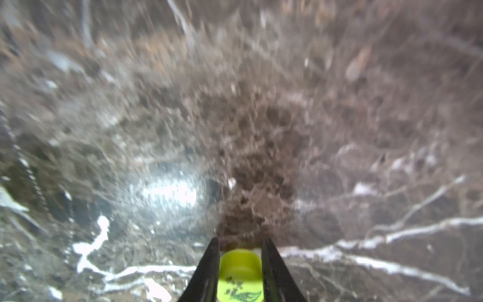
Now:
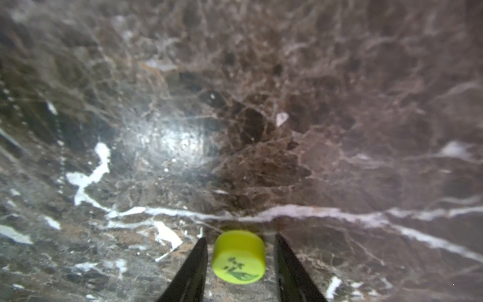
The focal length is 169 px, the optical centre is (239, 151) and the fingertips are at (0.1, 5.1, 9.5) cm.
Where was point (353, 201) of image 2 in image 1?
[305, 238]
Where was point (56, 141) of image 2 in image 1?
[68, 219]
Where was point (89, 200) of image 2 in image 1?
[90, 266]
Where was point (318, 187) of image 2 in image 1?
[274, 231]
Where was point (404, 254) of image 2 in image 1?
[370, 283]
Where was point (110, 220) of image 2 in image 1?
[107, 283]
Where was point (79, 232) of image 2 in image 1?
[78, 299]
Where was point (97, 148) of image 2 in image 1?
[99, 220]
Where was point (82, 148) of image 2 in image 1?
[87, 222]
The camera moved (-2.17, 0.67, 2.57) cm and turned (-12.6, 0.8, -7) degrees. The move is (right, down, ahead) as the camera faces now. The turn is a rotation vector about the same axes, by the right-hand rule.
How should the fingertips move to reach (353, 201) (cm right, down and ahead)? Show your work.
In image 1: (305, 238)
Lens distortion: small
Corrected for the turn = (305, 238) rotated by (12.6, -0.8, 7) degrees = (289, 201)
Parallax in x = 289 - 353 = -64 px
Pixels from centre = 289 - 239 = 50 px
Depth = (focal length * move right - pixels from centre * move ahead) / parallax = (169 * (-2.17) - 50 * 2.57) / (-64) = (-366.73 - 128.5) / (-64) = -495.23 / (-64) = 7.7 cm
Right of the camera ≈ 5.2 cm
Down from the camera ≈ 2.1 cm
Offset = (right, down, depth) - fingertips = (5.2, 2.1, 7.7) - (0.1, 5.1, 9.5) = (5.1, -3.0, -1.8) cm
Would closing now pinch that exact spot? no
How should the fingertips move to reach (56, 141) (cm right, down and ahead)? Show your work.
In image 1: (68, 219)
Lens distortion: small, but non-square pixels can throw off triangulation
Depth by eye ≈ 7.5 cm
Right of the camera = (x - centre x) * depth / focal length = (56 - 239) * 7.5 / 169 = -8.1 cm
Down from the camera = (y - centre y) * depth / focal length = (141 - 151) * 7.5 / 169 = -0.4 cm
Offset = (right, down, depth) - fingertips = (-8.1, -0.4, 7.5) - (0.1, 5.1, 9.5) = (-8.2, -5.5, -2.0) cm
Would closing now pinch that exact spot? no
